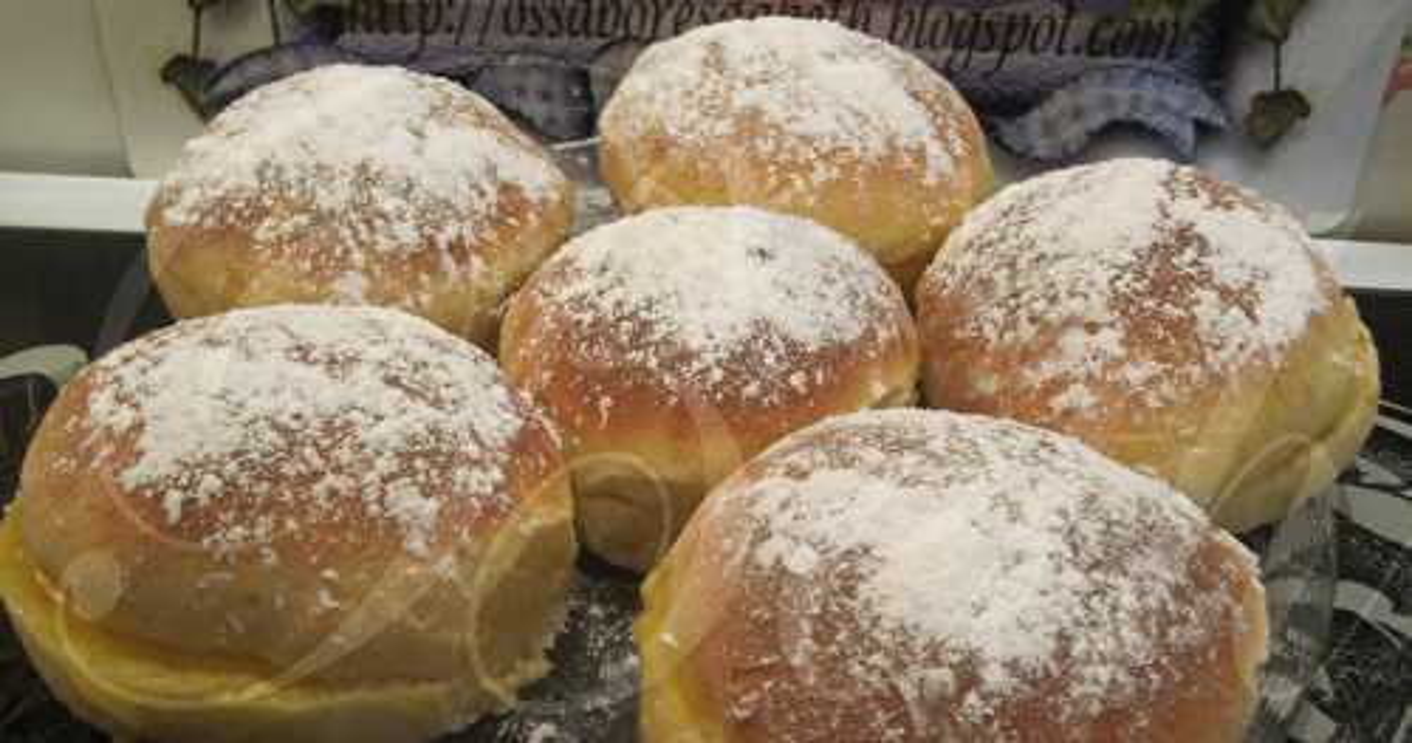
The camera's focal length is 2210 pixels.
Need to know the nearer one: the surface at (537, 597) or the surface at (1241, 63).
surface at (537, 597)
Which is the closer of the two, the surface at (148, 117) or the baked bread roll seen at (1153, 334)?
baked bread roll seen at (1153, 334)
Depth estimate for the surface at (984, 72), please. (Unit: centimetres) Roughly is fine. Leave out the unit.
63
